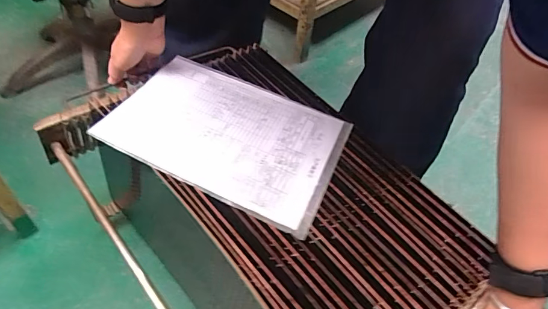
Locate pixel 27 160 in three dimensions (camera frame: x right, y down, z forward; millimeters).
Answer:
(-527, 12, 851)

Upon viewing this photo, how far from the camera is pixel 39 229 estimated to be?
0.75 m

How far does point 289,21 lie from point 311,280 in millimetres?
905

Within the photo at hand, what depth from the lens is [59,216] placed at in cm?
77.3

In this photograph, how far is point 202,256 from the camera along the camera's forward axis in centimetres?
72.3

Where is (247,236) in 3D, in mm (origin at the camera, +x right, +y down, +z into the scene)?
(-32, 97, 468)

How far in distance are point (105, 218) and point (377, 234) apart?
352 mm

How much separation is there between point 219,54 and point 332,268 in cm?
45.1

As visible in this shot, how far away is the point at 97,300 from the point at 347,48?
904 millimetres

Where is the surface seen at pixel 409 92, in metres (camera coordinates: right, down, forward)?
(0.173, -0.079, 0.509)

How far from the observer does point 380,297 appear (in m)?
0.45

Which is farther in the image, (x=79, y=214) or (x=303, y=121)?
(x=79, y=214)

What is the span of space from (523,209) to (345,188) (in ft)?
0.79

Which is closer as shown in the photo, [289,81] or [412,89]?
[412,89]

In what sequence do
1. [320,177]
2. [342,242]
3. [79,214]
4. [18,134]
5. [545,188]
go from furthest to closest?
[18,134] → [79,214] → [320,177] → [342,242] → [545,188]

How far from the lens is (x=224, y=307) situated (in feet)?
2.27

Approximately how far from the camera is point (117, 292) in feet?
2.22

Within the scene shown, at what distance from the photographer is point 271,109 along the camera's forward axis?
24.04 inches

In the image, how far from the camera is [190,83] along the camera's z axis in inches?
24.43

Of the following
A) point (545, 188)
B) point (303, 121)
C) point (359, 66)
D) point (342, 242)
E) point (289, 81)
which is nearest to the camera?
point (545, 188)

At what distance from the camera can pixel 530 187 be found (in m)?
0.32

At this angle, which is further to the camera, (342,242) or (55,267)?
(55,267)

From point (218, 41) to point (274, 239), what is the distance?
1.378 ft
